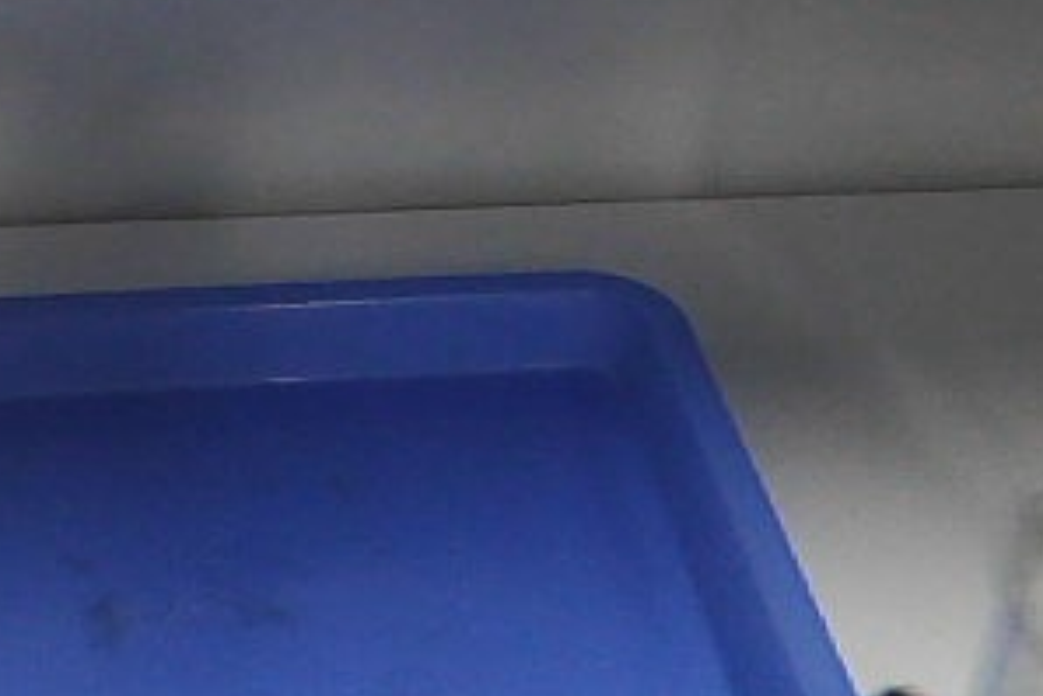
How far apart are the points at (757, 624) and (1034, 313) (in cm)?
25.3
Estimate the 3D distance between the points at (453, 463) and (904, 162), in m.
0.297
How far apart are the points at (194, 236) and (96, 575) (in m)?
0.214
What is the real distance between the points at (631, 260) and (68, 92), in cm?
25.0
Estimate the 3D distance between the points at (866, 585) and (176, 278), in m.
0.302
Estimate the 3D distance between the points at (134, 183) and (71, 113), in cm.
4.3
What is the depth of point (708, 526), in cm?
54.9
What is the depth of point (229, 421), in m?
0.621
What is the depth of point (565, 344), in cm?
64.3
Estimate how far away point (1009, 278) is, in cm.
71.7
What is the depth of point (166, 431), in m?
0.616
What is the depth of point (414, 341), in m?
0.640
